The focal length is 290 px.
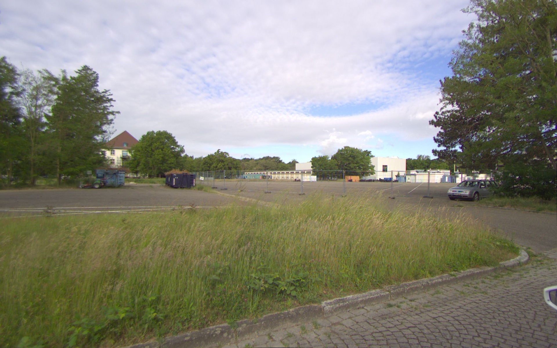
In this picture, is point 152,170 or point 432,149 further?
point 152,170

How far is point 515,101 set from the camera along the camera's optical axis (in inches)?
671

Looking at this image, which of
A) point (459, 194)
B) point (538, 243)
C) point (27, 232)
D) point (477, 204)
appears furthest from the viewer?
point (459, 194)

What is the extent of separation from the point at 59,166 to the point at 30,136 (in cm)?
309

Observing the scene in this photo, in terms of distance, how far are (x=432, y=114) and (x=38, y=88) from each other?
32937 mm

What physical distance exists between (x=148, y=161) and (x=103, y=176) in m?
48.4

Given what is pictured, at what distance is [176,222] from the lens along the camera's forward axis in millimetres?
5990

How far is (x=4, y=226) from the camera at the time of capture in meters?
5.40

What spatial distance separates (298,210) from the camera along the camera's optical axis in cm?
751

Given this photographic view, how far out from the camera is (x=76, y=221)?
6.58 m

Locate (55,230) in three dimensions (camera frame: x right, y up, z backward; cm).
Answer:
(-457, -105, -580)

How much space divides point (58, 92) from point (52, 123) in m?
2.60

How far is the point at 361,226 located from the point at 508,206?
14360mm

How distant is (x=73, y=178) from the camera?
87.2 ft

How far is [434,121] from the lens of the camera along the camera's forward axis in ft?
82.4

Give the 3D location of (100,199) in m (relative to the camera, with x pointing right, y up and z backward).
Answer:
(-8.78, -1.12, -13.91)

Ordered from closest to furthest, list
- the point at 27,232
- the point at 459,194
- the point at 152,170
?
1. the point at 27,232
2. the point at 459,194
3. the point at 152,170

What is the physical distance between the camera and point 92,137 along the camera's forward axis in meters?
27.2

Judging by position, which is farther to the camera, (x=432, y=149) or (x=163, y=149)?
(x=163, y=149)

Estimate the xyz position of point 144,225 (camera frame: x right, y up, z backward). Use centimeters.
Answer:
(-292, -101, -612)

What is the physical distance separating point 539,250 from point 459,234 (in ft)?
6.30

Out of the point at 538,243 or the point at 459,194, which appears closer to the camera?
the point at 538,243

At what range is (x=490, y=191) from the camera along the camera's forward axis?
1827cm
